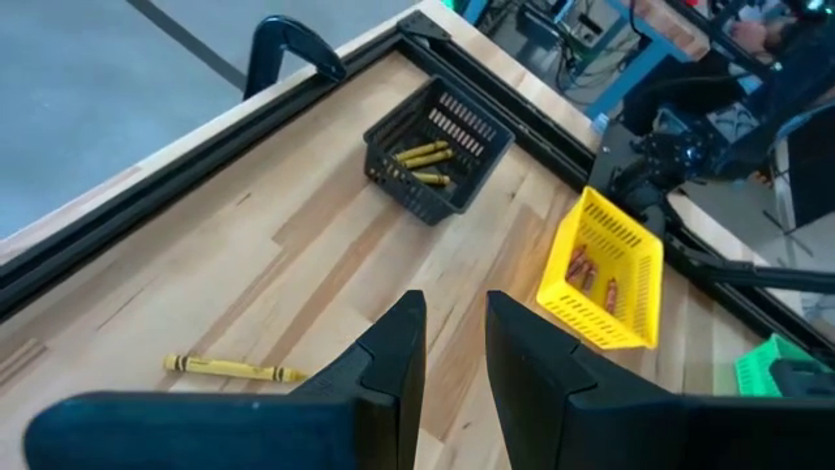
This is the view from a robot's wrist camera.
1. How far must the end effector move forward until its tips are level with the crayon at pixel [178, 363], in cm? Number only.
12.9
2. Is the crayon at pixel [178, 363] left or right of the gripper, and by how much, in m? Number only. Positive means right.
-0.166
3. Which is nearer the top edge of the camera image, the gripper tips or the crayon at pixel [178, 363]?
the gripper tips
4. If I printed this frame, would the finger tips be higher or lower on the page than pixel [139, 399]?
higher
